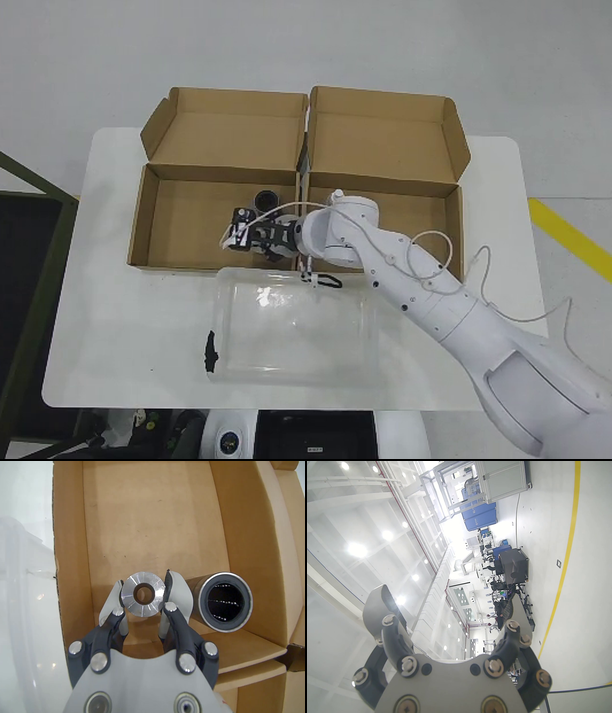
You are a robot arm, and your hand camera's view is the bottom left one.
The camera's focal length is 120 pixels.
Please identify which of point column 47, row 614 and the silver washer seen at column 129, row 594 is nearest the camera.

silver washer seen at column 129, row 594

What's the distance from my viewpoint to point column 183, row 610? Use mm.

98

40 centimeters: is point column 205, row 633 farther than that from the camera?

No.

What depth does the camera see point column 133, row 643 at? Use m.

0.16

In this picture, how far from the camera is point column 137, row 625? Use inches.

6

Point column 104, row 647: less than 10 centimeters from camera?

Yes.

